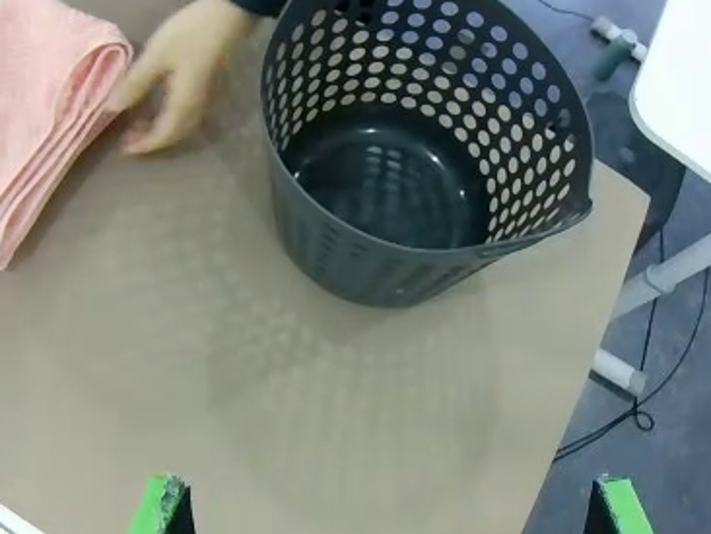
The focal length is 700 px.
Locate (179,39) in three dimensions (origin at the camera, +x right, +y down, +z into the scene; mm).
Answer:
(-150, -195, 569)

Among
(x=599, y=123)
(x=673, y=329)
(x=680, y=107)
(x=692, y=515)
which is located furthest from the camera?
(x=673, y=329)

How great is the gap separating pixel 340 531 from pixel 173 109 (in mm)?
391

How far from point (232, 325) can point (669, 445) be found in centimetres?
132.7

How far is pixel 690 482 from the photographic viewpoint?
152.0cm

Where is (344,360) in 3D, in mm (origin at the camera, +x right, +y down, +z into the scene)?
(-9, 82, 616)

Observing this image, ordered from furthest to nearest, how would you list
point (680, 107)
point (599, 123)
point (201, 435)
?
point (599, 123) → point (680, 107) → point (201, 435)

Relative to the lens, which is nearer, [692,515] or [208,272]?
[208,272]

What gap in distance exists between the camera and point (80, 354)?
0.576 m

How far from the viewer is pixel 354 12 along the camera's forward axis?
542 millimetres

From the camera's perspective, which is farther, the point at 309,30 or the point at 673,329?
the point at 673,329

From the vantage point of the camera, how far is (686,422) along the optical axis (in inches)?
61.86

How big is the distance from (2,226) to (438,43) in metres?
0.404

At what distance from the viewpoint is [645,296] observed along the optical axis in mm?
1223

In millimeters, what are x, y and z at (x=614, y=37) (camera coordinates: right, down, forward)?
(733, -659, 1845)

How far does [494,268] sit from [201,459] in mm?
325

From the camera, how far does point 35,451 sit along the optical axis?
0.542m

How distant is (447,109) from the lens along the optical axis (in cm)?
64.8

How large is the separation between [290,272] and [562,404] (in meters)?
0.282

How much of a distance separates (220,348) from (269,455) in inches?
3.99

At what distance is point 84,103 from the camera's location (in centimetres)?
59.9

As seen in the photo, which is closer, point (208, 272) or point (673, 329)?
point (208, 272)

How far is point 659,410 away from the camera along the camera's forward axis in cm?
157.0
